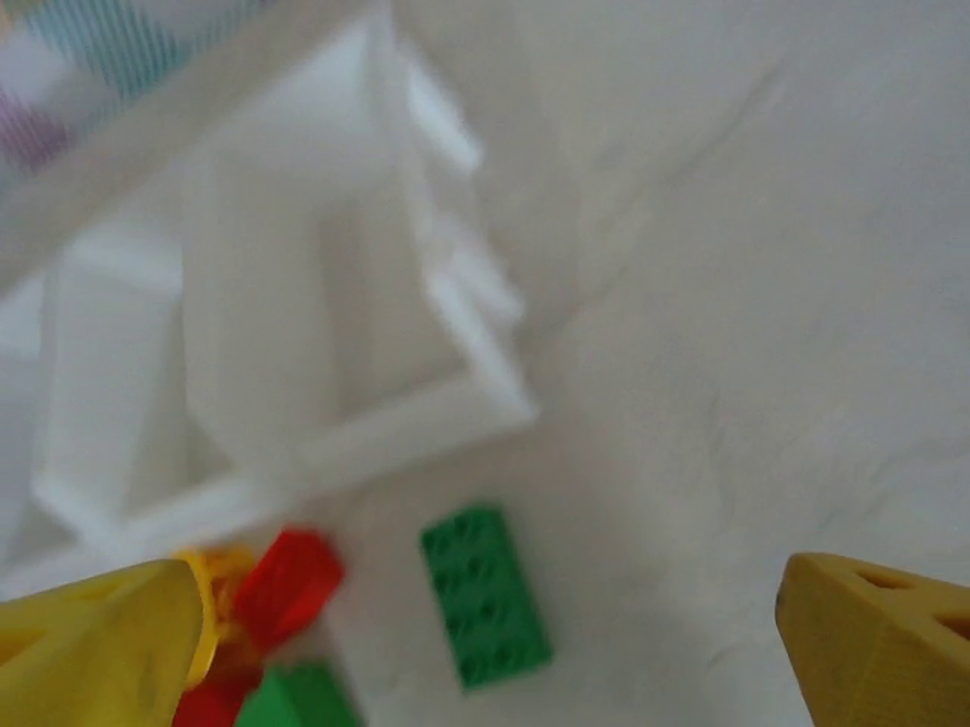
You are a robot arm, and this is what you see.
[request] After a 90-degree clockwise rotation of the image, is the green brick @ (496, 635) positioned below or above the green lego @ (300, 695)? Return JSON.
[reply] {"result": "below"}
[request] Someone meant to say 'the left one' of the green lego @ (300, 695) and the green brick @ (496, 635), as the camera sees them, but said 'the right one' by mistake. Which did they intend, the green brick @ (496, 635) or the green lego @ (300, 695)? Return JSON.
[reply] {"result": "the green lego"}
